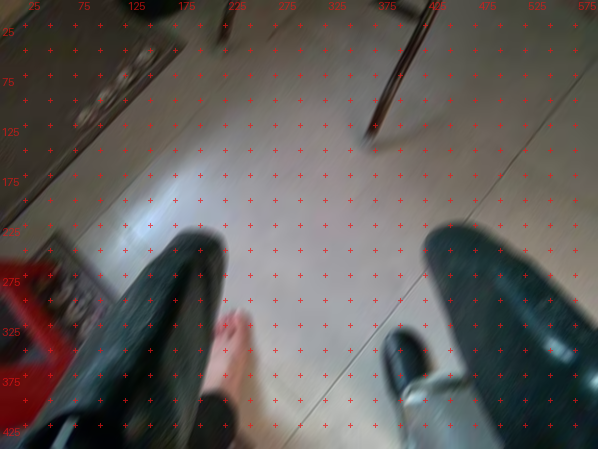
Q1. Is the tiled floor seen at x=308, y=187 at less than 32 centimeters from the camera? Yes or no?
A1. No.

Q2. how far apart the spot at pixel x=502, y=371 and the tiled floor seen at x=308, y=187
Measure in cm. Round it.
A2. 62

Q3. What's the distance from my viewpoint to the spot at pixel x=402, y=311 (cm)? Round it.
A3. 62

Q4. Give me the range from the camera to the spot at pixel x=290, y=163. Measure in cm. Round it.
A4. 70

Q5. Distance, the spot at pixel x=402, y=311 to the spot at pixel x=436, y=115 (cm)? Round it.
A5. 35

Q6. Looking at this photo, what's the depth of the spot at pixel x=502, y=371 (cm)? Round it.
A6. 7

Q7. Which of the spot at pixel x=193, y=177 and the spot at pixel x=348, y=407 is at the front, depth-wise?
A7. spot at pixel x=348, y=407

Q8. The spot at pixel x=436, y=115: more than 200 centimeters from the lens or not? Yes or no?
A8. No.

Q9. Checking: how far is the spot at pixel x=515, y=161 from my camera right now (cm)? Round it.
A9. 65

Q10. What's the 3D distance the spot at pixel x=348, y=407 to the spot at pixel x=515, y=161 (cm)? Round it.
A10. 50

